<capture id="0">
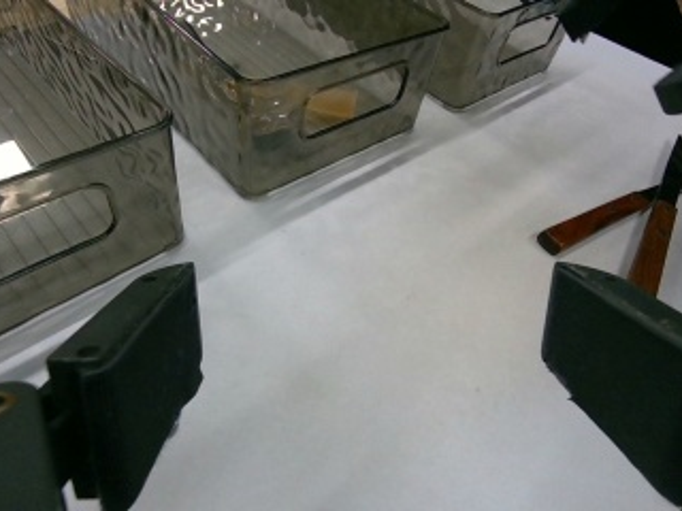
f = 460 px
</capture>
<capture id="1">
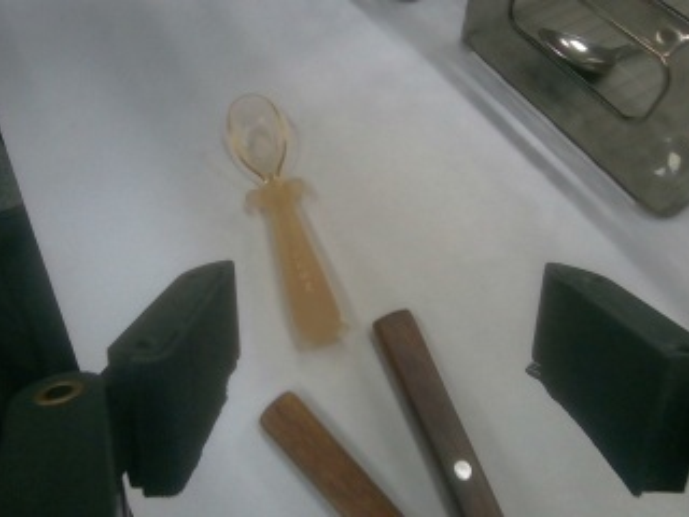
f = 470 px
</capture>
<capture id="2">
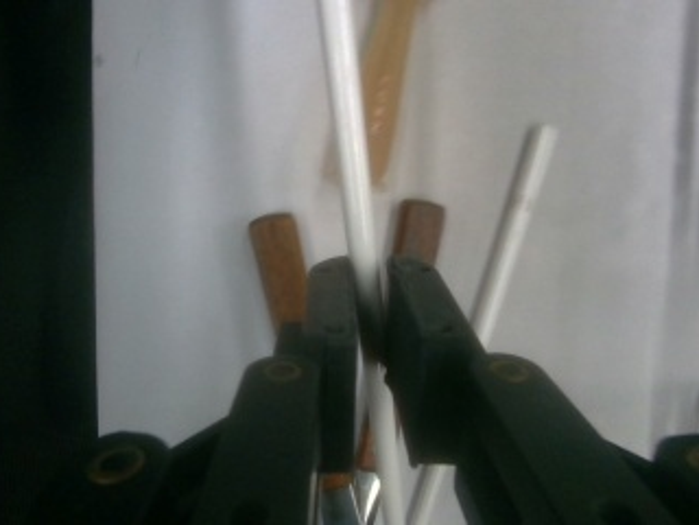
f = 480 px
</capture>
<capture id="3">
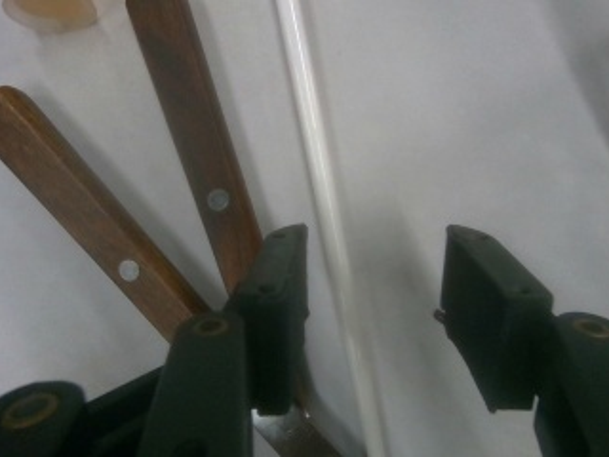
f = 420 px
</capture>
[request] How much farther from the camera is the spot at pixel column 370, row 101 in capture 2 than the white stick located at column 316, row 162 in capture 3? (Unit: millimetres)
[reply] 32
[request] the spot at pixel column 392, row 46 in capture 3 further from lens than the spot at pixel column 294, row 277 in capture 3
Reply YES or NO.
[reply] YES
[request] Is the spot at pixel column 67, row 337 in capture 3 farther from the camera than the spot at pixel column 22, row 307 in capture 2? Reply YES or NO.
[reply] NO
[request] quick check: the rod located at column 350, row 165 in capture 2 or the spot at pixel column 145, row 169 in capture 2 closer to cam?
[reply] rod located at column 350, row 165 in capture 2
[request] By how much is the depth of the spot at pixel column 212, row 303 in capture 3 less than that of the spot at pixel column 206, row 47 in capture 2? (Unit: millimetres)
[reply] 33
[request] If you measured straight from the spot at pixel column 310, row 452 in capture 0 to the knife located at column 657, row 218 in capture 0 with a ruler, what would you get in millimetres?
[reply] 267
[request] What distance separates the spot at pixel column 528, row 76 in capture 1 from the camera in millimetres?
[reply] 234
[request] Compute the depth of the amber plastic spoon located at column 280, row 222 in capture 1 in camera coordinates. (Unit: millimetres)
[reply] 205
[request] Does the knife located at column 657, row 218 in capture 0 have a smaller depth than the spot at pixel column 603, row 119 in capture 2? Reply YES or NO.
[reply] NO
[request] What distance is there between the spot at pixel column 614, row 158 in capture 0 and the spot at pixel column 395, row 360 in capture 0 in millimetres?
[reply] 265
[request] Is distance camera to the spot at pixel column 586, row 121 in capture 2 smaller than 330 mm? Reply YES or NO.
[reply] YES
